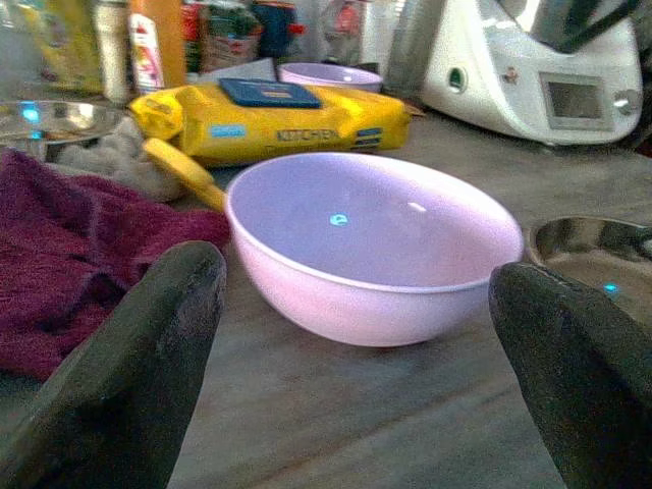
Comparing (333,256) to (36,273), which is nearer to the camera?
(36,273)

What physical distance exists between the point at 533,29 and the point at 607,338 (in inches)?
24.10

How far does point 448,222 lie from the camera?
0.792 ft

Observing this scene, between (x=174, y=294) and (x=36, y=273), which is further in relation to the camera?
(x=36, y=273)

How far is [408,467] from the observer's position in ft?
0.51

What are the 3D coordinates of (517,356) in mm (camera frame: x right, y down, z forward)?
(41, 24, 88)

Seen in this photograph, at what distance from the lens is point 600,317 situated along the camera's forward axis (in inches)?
2.73

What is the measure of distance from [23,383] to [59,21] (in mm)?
464

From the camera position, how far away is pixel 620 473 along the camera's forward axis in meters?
0.06

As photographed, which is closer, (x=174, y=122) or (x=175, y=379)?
(x=175, y=379)

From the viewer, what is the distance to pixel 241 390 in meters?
0.17

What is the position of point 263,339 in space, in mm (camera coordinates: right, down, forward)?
(-32, 47, 200)

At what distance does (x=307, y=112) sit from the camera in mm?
373

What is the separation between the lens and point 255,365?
0.19m

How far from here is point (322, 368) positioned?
19.0cm

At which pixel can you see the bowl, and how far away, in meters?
(377, 245), 0.252 meters

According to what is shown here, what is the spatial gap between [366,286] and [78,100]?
501mm

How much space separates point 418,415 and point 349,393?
3.0 cm
